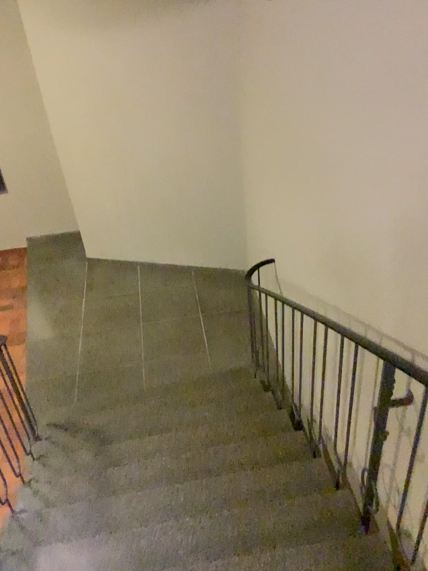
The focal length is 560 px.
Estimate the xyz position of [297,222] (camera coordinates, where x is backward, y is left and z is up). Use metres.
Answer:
(-3.29, -0.49, 0.37)

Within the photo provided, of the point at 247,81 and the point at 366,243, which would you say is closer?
the point at 366,243

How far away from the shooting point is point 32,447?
3.63m

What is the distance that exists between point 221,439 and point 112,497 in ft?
2.56

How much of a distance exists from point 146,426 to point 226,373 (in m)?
1.06

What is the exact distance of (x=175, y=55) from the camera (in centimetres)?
492

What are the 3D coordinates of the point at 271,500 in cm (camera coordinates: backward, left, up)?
(-259, -26, -99)

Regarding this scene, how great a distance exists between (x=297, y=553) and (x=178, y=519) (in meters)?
0.58

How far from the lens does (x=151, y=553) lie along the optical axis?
2269 millimetres

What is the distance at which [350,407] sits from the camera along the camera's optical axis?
2.50 meters

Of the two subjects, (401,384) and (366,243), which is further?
(366,243)

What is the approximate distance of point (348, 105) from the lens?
85.4 inches

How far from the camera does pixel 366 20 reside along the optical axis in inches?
73.3

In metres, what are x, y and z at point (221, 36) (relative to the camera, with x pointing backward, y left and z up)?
(-4.57, -0.06, 2.01)

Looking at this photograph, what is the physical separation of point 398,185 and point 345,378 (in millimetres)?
1039

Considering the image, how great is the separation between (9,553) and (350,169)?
2.15 meters

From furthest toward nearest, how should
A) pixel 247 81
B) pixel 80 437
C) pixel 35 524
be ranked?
pixel 247 81 > pixel 80 437 > pixel 35 524

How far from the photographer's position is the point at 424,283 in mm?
1728

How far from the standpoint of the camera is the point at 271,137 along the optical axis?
12.0ft

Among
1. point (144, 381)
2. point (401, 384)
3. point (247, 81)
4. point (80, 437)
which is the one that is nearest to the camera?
point (401, 384)

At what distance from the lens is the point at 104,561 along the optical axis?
7.37 feet

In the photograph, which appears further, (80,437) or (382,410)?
(80,437)

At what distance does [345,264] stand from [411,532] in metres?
1.10
